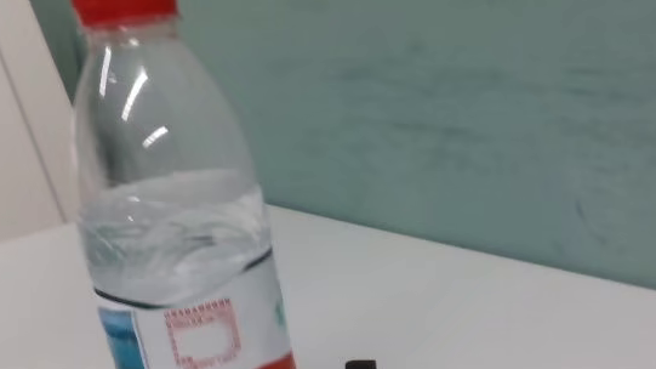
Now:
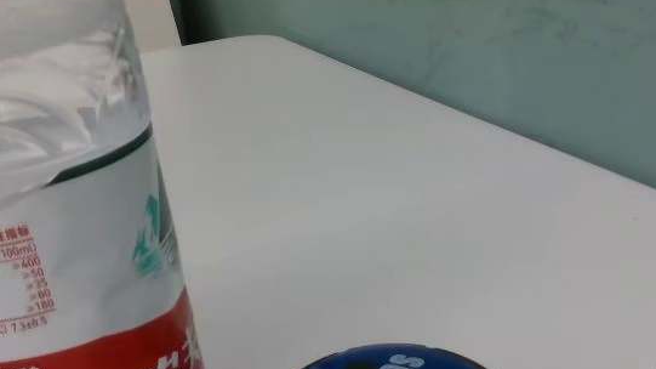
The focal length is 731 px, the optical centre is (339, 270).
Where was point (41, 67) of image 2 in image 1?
[237, 207]
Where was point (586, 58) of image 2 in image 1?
[479, 180]
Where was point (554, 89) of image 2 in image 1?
[459, 204]
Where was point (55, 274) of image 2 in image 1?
[243, 326]
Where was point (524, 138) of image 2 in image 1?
[441, 244]
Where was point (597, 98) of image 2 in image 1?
[492, 207]
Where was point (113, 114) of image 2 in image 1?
[265, 233]
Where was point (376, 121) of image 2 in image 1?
[319, 245]
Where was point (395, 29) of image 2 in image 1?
[320, 172]
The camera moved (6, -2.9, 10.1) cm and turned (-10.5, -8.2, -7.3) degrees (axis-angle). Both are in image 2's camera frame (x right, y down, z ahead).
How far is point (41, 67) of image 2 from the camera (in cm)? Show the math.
Match in image 1: (237, 207)
Lens distortion: small
Corrected for the turn = (237, 207) rotated by (10.5, 8.2, 7.3) degrees = (358, 63)
Disparity in x = 358 - 41 = 317 px
Pixels from centre = 358 - 339 = 19 px
Depth = (focal length * move right - pixels from centre * move ahead) / disparity = (731 * 6 - 19 * 10.1) / 317 = (4386 - 191.9) / 317 = 4194.1 / 317 = 13.2 cm
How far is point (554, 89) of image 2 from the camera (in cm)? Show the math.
Match in image 1: (459, 204)
Lens distortion: small
Corrected for the turn = (459, 204) rotated by (10.5, 8.2, 7.3) degrees = (593, 84)
Disparity in x = 593 - 554 = 39 px
Pixels from centre = 593 - 339 = 254 px
Depth = (focal length * move right - pixels from centre * move ahead) / disparity = (731 * 6 - 254 * 10.1) / 39 = (4386 - 2565.4) / 39 = 1820.6 / 39 = 46.7 cm
